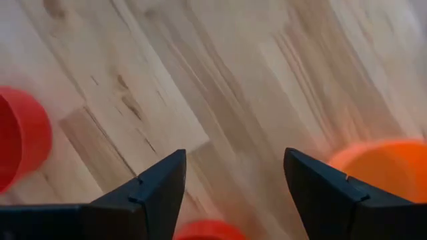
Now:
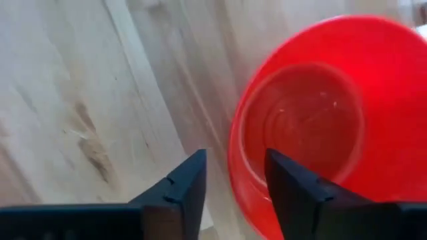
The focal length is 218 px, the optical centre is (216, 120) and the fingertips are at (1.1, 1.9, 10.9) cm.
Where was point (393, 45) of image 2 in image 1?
out of view
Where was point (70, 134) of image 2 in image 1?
[116, 94]
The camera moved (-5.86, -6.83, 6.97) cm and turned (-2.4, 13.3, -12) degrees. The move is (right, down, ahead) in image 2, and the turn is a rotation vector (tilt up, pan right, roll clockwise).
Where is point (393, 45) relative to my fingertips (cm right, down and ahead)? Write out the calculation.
Same point in image 1: out of view, so can't triangulate
Depth ≈ 10.3 cm
Right of the camera = (x − centre x) × depth ÷ focal length = (393 − 216) × 10.3 ÷ 218 = 8.4 cm
Down from the camera = (y − centre y) × depth ÷ focal length = (45 − 120) × 10.3 ÷ 218 = -3.5 cm
From the fingertips = (right, down, depth) − fingertips = (8.4, -3.5, 10.3) − (1.1, 1.9, 10.9) = (7.3, -5.4, -0.6) cm
Between the fingers? no
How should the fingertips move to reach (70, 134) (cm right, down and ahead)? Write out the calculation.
Same point in image 1: (116, 94)
Lens distortion: small
Corrected for the turn = (116, 94) rotated by (2.4, -13.3, 12) degrees = (56, 51)
Shift in y = 51 − 134 = -83 px
Pixels from centre = 51 − 120 = -69 px
Depth = (focal length × move down − pixels from centre × move ahead) ÷ shift = (218 × (-6.83) − (-69) × 6.97) ÷ (-83) = (-1488.94 − (-480.93)) ÷ (-83) = -1008.01 ÷ (-83) = 12.1 cm
Right of the camera = (x − centre x) × depth ÷ focal length = (70 − 216) × 12.1 ÷ 218 = -8.1 cm
Down from the camera = (y − centre y) × depth ÷ focal length = (134 − 120) × 12.1 ÷ 218 = 0.8 cm
From the fingertips = (right, down, depth) − fingertips = (-8.1, 0.8, 12.1) − (1.1, 1.9, 10.9) = (-9.2, -1.1, 1.2) cm
Between the fingers? no
